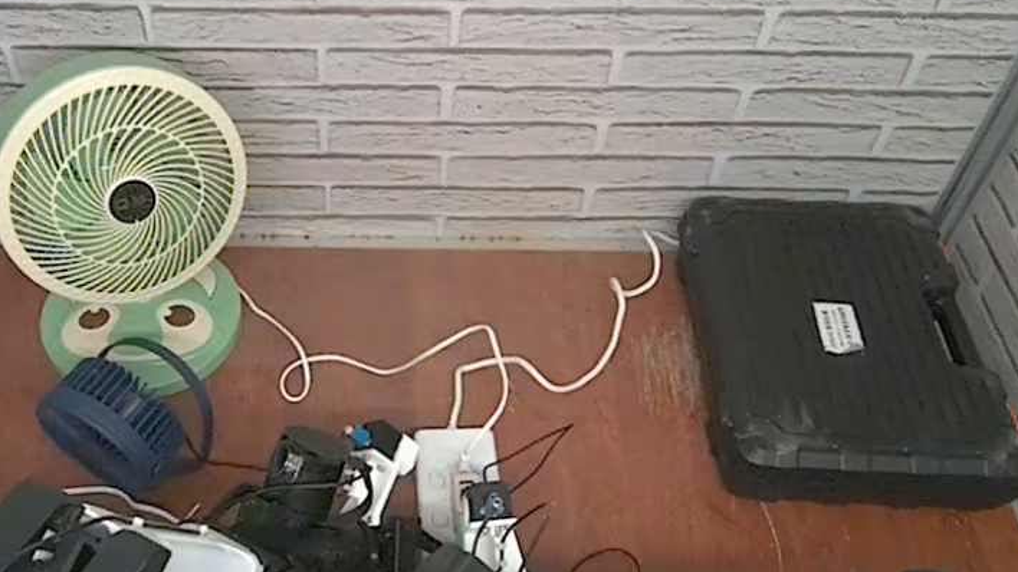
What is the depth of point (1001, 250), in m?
1.144
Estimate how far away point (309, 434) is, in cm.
82.7
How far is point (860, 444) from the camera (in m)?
0.966
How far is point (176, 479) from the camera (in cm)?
102.6
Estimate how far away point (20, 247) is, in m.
0.925
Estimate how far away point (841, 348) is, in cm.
104.4
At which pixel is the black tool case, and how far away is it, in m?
(841, 361), 1.037 m
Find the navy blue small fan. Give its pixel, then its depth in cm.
(111, 427), 92.3 cm
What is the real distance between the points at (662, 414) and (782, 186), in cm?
32.6
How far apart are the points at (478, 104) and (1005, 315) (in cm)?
61.4
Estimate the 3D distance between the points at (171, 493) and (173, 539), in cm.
38.8
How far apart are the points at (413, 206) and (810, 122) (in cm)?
44.8
